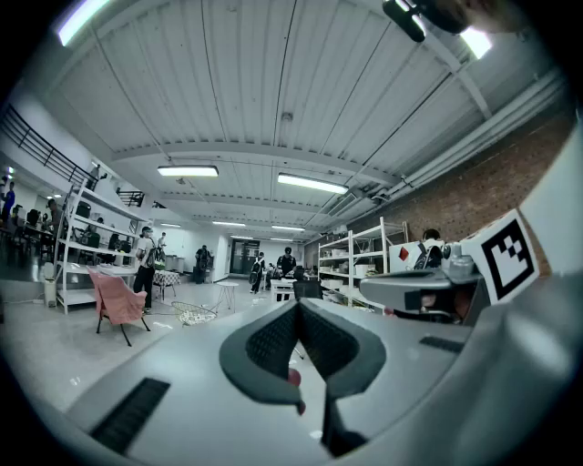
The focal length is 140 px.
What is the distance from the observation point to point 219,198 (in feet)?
11.432

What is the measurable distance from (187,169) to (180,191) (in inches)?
79.61

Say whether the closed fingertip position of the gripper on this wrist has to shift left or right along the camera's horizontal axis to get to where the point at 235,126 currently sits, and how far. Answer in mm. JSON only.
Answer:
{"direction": "left", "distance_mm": 800}

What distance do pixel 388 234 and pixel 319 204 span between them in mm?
1974

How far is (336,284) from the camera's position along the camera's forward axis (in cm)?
342.3

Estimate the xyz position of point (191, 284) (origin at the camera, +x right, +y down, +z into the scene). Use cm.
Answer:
(-379.3, 198.3, 425.3)

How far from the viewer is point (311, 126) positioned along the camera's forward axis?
1.529m

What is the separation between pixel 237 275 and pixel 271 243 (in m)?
1.928

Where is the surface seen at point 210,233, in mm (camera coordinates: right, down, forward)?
(-3257, 83, 4941)

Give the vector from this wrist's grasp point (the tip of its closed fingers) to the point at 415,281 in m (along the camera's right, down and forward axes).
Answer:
(0.113, -0.003, -0.005)

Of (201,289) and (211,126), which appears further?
(201,289)

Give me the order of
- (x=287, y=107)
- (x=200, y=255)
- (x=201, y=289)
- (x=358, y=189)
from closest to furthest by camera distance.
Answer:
(x=287, y=107) → (x=358, y=189) → (x=201, y=289) → (x=200, y=255)

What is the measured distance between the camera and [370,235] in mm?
2649

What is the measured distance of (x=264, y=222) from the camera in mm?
5134

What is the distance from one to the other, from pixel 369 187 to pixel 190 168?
3.423 m

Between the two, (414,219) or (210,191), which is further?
(210,191)

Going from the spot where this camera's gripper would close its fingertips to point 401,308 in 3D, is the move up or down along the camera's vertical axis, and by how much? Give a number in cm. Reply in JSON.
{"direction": "down", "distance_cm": 2.7}

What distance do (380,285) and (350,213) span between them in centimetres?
390.1

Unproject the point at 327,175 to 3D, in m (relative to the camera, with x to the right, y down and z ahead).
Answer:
(0.658, -1.096, 2.526)

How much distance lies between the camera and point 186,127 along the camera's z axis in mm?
1393

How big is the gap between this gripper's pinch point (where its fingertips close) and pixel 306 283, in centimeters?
210.8

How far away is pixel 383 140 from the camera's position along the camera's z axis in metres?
1.564

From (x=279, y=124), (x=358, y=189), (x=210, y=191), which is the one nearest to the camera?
(x=279, y=124)

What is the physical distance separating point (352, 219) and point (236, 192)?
3.403 meters

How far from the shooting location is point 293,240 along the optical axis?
5.412m

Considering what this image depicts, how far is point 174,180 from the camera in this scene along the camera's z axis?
8.666 feet

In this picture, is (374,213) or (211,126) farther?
(374,213)
